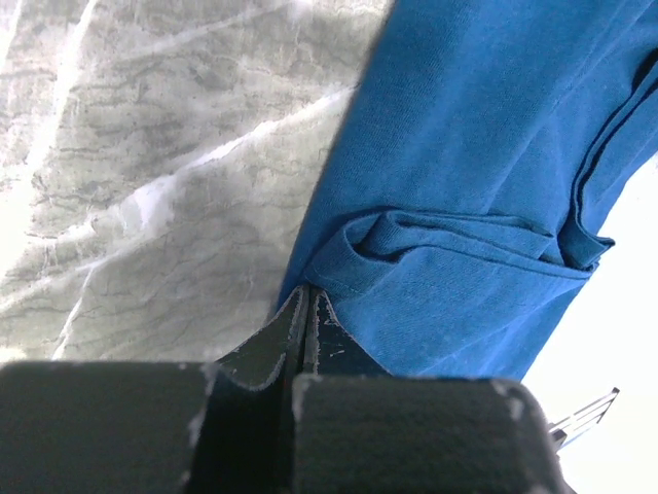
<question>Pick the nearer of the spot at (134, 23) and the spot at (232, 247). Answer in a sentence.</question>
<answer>In the comparison between the spot at (134, 23) and the spot at (232, 247), the closer to the camera is the spot at (134, 23).</answer>
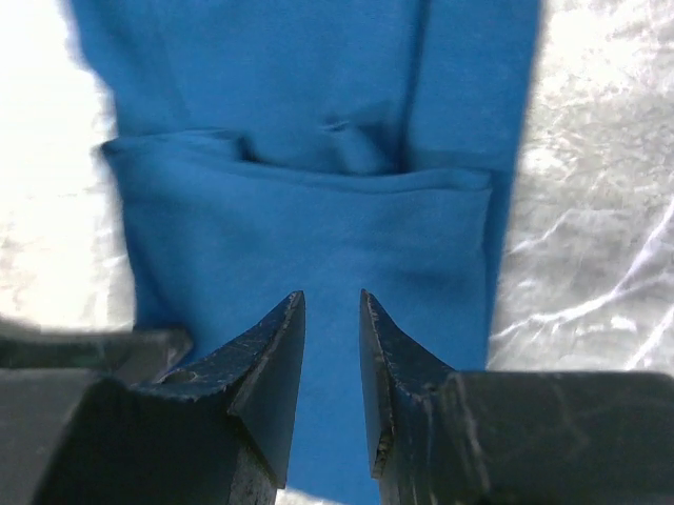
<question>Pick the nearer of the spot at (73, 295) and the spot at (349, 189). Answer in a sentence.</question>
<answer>In the comparison between the spot at (73, 295) and the spot at (349, 189), the closer to the camera is the spot at (349, 189).</answer>
